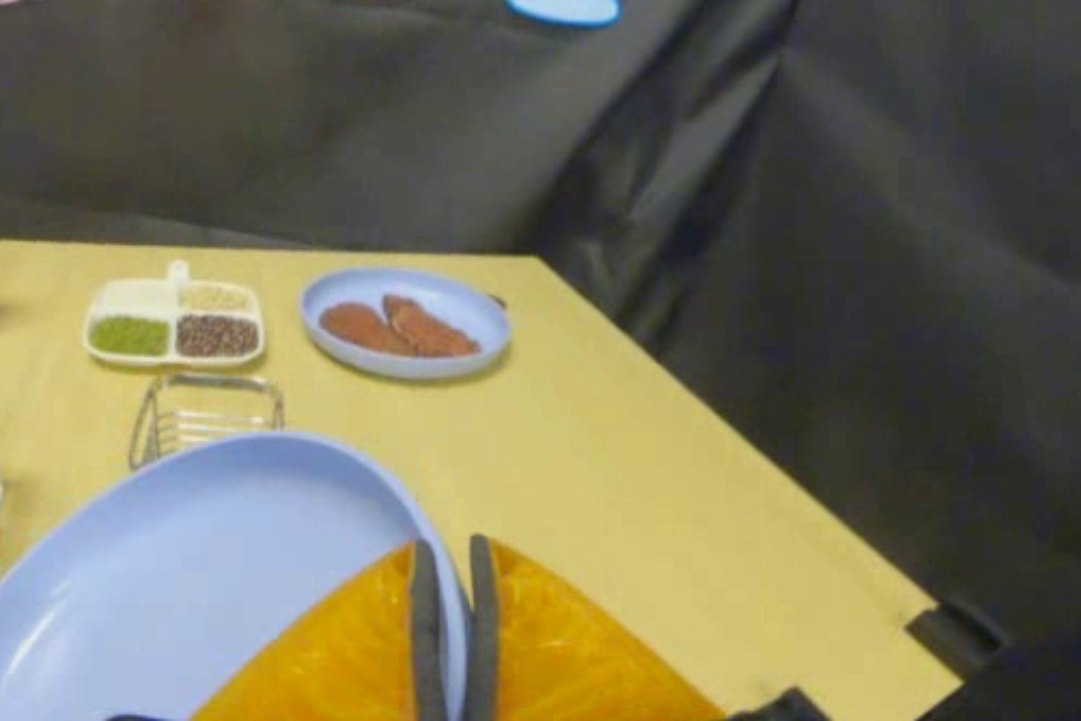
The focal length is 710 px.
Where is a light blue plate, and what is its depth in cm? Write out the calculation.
Position in the image: (464, 304)
Endpoints: (300, 314), (508, 334)
Size in the image = √((508 − 300)² + (334 − 314)²) = 209 px
Physical size ≈ 19.7 cm
Depth = focal length × physical size ÷ size in the image = 710 × 19.7 ÷ 209 = 66.9 cm
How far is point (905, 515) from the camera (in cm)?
79.1
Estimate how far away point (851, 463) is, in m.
0.882
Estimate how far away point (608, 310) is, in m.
1.042
